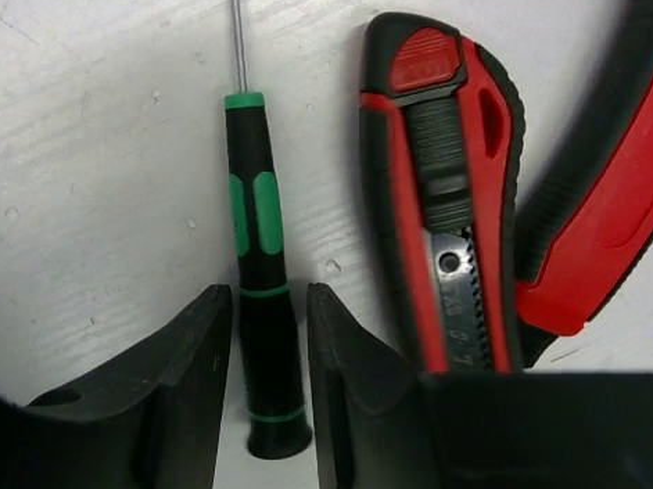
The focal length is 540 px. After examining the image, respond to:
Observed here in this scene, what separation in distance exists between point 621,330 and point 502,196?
70 millimetres

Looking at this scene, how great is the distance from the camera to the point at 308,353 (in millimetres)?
142

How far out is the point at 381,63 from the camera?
0.380 ft

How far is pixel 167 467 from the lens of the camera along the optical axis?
74 mm

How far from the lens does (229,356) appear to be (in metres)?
0.141

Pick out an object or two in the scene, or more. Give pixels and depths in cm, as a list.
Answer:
- black-and-green screwdriver (261,220): 12.4 cm
- red-and-black utility knife (438,184): 11.9 cm

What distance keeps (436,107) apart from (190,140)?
0.182 feet

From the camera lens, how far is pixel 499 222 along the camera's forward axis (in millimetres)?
125

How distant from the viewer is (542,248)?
5.34 inches

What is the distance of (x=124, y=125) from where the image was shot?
0.393 feet

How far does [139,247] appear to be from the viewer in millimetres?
129

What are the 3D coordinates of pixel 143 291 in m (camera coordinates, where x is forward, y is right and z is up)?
(0.132, -0.046, -0.012)

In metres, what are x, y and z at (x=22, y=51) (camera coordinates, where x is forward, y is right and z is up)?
(0.111, -0.066, 0.042)

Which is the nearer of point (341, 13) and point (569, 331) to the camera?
point (341, 13)

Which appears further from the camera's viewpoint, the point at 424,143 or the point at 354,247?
the point at 354,247

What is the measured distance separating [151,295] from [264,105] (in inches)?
2.14

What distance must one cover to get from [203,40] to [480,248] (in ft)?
0.256
